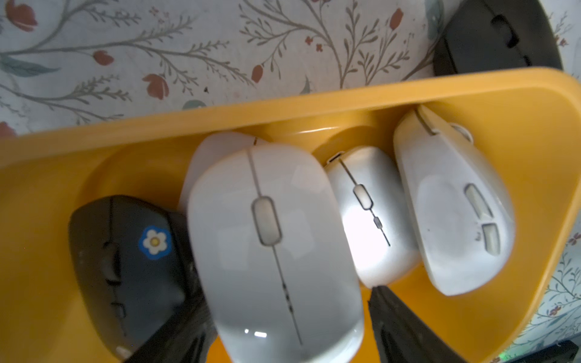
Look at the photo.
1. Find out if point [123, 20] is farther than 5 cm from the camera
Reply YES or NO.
YES.
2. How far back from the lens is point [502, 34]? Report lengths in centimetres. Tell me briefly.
Somewhere near 10.6 cm.
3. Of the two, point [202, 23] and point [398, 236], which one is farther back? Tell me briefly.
Point [398, 236] lies farther out.
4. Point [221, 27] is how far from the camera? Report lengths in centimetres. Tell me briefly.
Around 10.2 cm.
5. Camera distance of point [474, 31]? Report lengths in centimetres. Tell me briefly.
Close to 10.5 cm.
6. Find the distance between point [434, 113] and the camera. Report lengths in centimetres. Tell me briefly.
Somewhere near 10.4 cm.
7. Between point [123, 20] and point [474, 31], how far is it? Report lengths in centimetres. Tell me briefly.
About 17.3 cm apart.
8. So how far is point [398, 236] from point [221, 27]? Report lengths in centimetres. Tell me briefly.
About 14.7 cm.
